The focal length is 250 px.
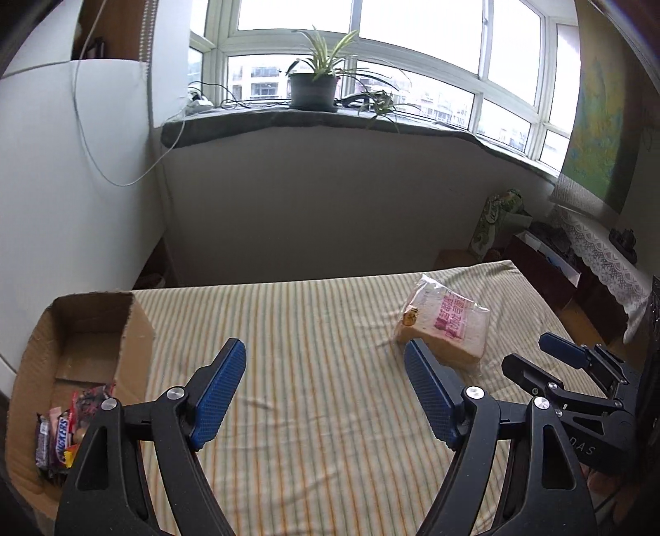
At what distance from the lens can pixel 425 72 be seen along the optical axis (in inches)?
40.38

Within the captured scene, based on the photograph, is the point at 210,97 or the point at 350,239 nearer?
the point at 350,239

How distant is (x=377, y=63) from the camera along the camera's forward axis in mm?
1010

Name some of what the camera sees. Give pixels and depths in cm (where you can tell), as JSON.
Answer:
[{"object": "white cabinet wall", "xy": [62, 185]}, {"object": "cardboard box", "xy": [132, 330], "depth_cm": 18.5}]

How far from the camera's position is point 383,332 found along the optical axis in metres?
0.283

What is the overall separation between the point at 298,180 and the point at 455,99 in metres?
1.342

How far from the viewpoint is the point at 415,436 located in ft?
0.621

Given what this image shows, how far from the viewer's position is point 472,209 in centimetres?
80.2

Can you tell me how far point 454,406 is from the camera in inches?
2.61

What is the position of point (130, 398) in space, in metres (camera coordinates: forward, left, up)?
(0.152, 0.170, -0.108)

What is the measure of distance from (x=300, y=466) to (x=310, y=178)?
0.634 metres

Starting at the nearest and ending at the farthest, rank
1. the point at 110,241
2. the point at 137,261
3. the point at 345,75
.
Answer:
the point at 110,241 → the point at 137,261 → the point at 345,75

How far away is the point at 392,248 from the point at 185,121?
0.749 m

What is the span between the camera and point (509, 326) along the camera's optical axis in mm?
298

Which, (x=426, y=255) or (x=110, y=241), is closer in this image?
(x=110, y=241)

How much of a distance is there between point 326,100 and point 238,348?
0.705 m

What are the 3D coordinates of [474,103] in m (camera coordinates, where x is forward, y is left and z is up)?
(1.163, -0.974, 1.116)

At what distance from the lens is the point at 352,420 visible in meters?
0.203
